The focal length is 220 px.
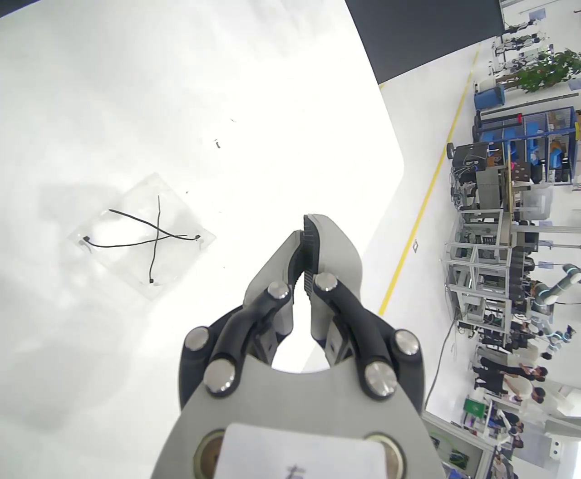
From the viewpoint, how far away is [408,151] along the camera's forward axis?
261.4 cm

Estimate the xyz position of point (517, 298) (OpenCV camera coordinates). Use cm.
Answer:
(309.0, 100.8, 278.3)

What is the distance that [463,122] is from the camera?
4.371 meters

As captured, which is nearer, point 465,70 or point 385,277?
point 385,277

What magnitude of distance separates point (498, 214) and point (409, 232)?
8.699ft

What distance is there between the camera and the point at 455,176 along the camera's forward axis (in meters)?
4.014

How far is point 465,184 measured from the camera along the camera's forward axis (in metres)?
4.140

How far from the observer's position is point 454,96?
13.142ft

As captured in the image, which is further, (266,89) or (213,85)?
(266,89)

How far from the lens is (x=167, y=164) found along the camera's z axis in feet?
0.828

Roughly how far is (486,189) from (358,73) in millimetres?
4846

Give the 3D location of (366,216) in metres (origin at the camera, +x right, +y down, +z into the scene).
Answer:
(0.188, -0.028, 0.558)

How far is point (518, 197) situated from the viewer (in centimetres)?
360.8

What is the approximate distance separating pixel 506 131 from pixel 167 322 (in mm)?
6682

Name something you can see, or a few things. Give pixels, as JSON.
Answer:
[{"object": "clear square plastic sheet", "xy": [136, 195]}]

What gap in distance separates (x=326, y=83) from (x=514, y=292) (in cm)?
395.9

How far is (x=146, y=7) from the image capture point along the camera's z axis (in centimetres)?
22.1
